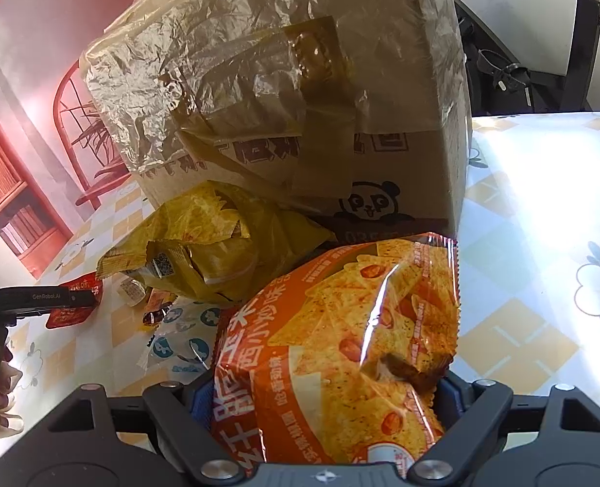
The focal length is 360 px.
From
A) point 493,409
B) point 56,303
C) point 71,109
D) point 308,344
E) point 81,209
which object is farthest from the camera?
point 81,209

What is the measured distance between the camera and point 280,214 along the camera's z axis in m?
0.234

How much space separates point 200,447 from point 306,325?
0.158 feet

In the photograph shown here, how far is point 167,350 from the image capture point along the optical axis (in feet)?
0.741

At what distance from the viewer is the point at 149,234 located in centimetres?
21.3

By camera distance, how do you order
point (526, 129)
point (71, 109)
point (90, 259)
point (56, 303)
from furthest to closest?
point (71, 109) → point (90, 259) → point (526, 129) → point (56, 303)

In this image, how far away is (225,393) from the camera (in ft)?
0.323

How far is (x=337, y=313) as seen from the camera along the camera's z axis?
10.1cm

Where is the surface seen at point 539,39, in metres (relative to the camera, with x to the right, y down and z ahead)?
(0.780, -0.718, 0.880)

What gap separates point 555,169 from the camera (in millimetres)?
272

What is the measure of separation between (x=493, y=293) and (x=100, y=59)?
13.44 inches

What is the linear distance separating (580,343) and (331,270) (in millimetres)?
156

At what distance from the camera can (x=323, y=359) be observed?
90mm

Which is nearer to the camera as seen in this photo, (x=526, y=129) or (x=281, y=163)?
(x=281, y=163)

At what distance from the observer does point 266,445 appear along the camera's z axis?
0.284ft

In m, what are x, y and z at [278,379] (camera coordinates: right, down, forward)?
(-0.006, 0.035, 0.089)

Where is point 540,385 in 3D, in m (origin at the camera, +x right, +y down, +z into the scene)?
(0.124, 0.072, 0.147)

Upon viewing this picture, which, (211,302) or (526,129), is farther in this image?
(526,129)

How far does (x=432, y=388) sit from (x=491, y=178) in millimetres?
255

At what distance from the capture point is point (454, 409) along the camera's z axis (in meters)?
0.088

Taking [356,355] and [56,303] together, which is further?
[56,303]

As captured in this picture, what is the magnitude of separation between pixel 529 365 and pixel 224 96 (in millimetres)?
243

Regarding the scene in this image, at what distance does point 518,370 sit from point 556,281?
0.072 m
